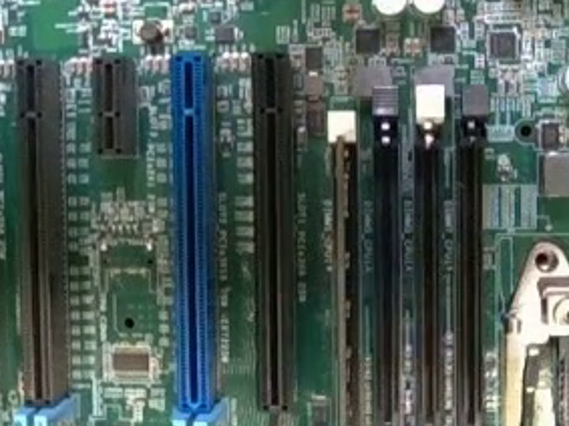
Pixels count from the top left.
* **the point at (314,216) distance to camera:** 8.0 inches
* **the point at (431,278) depth:** 7.8 inches
* **viewer distance to the point at (17,77):** 7.9 inches
* **the point at (553,183) ↔ the point at (372,232) distance:** 1.8 inches
* **point-to-point distance the point at (314,216)–the point at (17,77):** 3.3 inches
* **the point at (553,183) depth:** 7.5 inches
